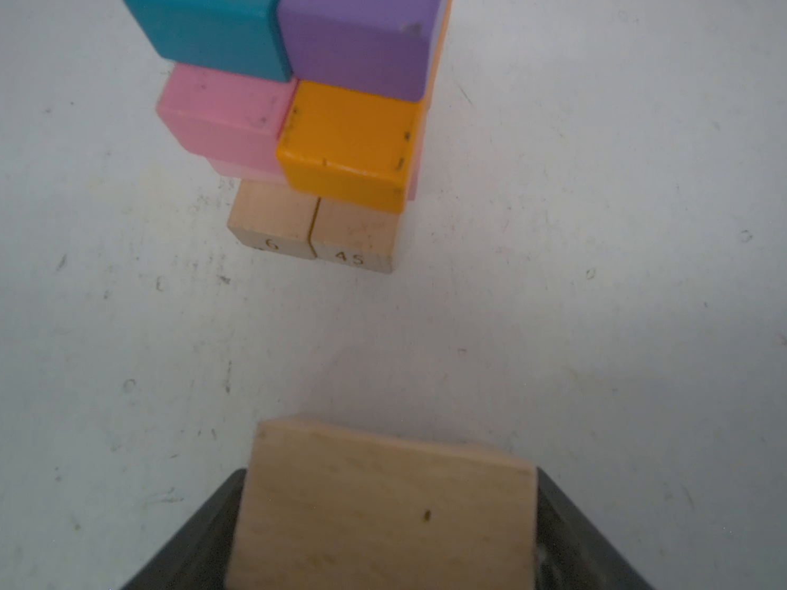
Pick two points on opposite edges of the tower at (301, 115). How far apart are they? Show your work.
Physical size: about 6.2 cm
Edges: (159, 115), (427, 115)
Size in the image = 427 - 159 = 268 px
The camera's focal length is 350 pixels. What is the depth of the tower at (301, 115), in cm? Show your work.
Depth = focal length * physical size / size in the image = 350 * 6.2 / 268 = 8.1 cm
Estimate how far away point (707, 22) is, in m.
0.133
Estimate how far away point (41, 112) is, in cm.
13.3
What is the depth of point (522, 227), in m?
0.114
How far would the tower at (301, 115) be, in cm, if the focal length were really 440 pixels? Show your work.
Depth = focal length * physical size / size in the image = 440 * 6.2 / 268 = 10.2 cm
